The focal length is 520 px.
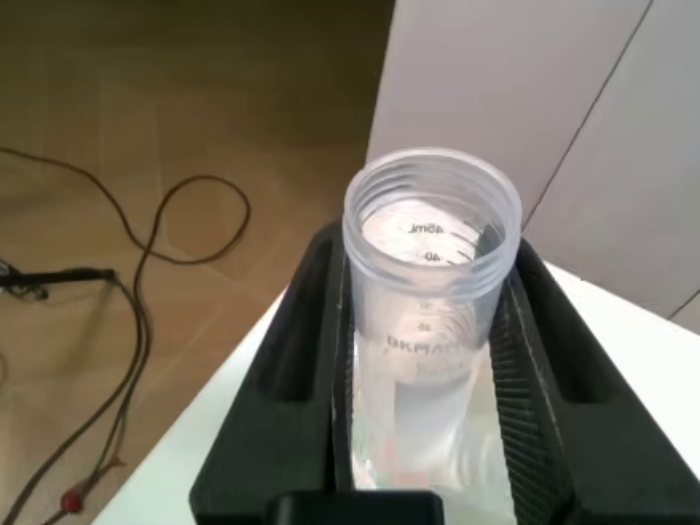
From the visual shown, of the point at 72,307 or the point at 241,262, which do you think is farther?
the point at 241,262

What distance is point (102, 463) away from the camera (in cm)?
90.5

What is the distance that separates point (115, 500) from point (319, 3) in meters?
2.143

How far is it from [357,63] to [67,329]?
1.277 metres

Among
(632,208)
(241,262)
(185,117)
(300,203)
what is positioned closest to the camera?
(632,208)

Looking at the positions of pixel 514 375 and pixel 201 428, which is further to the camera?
pixel 201 428

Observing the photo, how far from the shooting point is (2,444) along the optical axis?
90.5 centimetres

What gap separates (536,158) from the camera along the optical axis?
1022 mm

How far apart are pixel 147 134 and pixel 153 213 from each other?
30.2 cm

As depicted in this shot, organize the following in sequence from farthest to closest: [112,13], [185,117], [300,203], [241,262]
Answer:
1. [112,13]
2. [185,117]
3. [300,203]
4. [241,262]

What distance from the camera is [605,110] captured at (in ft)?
2.982

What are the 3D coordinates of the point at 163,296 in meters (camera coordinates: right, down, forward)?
(-0.404, 0.073, 1.132)

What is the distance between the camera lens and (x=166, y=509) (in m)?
0.209

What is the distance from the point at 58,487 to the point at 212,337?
0.366 m

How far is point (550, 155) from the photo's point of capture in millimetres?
1013

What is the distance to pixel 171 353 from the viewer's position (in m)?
1.052

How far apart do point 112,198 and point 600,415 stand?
138.5cm

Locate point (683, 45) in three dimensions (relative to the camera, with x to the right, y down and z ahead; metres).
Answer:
(0.527, -0.343, 0.788)

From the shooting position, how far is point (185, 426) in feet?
0.758

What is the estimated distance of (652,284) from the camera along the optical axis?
110.2 centimetres

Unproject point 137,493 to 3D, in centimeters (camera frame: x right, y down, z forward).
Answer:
(-8.6, 9.4, 21.2)

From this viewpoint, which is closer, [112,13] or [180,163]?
[180,163]

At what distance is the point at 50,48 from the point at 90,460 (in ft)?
4.532
